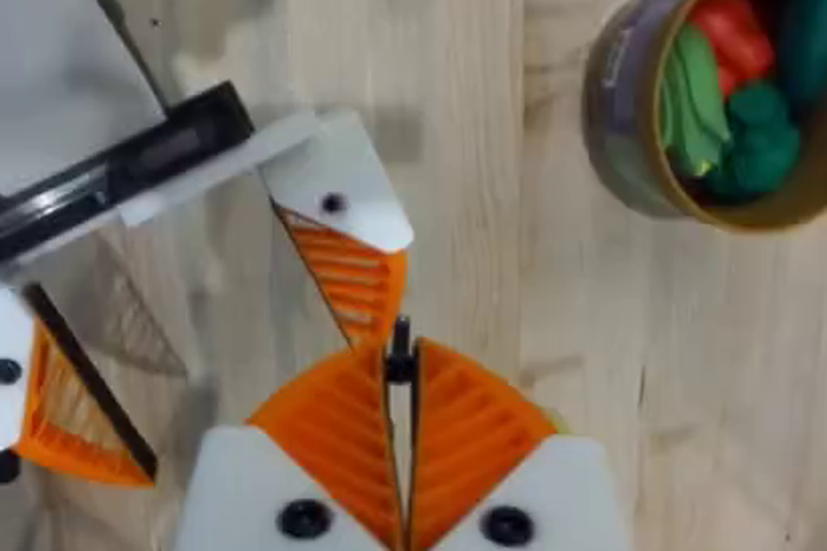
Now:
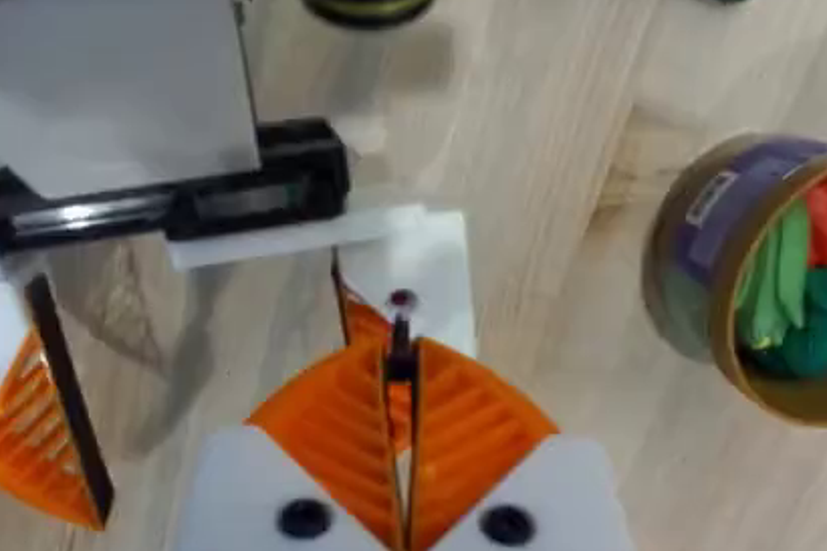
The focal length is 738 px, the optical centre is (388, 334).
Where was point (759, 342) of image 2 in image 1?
[699, 169]
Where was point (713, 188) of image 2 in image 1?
[617, 48]
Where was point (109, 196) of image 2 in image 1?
[57, 180]
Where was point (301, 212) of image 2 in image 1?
[214, 149]
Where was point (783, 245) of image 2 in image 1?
[689, 72]
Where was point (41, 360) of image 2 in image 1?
[54, 349]
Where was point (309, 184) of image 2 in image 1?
[214, 124]
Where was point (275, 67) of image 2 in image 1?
[195, 74]
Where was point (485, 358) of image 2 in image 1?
[471, 276]
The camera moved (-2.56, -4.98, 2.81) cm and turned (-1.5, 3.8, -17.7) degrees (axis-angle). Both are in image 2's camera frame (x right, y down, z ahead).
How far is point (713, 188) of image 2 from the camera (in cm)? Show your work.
Match in image 1: (617, 48)
Lens distortion: small
Corrected for the turn = (617, 48) rotated by (1.5, -3.8, 17.7) degrees = (644, 107)
Disparity in y = 107 - 188 = -81 px
Pixels from centre = 107 - 334 = -227 px
Depth = (focal length · move down - pixels from centre · move ahead) / disparity = (738 · (-4.98) - (-227) · 2.81) / (-81) = (-3675.24 - (-637.87)) / (-81) = -3037.37 / (-81) = 37.5 cm
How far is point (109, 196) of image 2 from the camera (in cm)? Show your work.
Match in image 1: (57, 180)
Lens distortion: small
Corrected for the turn = (57, 180) rotated by (1.5, -3.8, 17.7) degrees = (63, 50)
Disparity in y = 50 - 196 = -146 px
Pixels from centre = 50 - 334 = -284 px
Depth = (focal length · move down - pixels from centre · move ahead) / disparity = (738 · (-4.98) - (-284) · 2.81) / (-146) = (-3675.24 - (-798.04)) / (-146) = -2877.2 / (-146) = 19.7 cm
